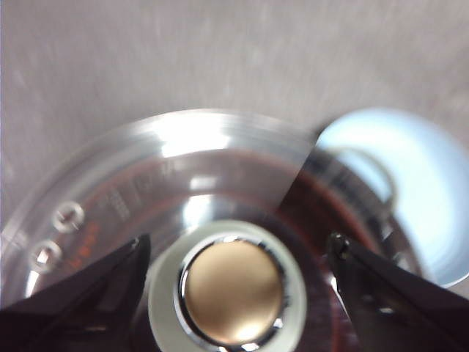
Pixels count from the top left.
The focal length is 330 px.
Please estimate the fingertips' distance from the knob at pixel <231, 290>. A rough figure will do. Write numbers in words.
Two centimetres
